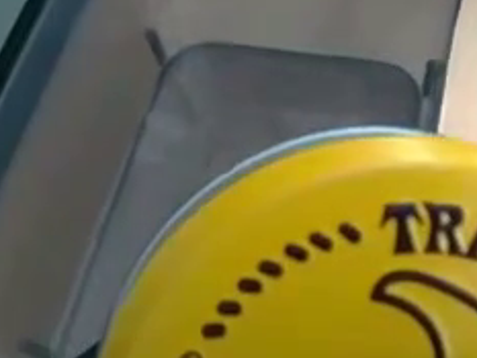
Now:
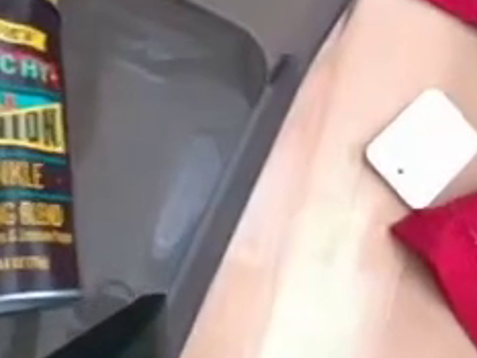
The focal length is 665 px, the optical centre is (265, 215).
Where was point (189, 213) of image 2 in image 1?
hidden
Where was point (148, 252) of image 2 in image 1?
hidden
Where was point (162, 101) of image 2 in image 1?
hidden
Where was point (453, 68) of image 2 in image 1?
out of view
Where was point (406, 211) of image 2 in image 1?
out of view
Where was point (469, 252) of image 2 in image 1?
out of view
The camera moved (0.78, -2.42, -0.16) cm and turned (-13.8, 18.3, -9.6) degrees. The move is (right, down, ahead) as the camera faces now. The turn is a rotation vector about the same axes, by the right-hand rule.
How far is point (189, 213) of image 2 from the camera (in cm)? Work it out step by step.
Same point in image 1: hidden, so can't triangulate
Estimated depth ≈ 26.0 cm
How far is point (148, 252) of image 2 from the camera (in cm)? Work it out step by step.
Same point in image 1: hidden, so can't triangulate
Estimated depth ≈ 25.3 cm
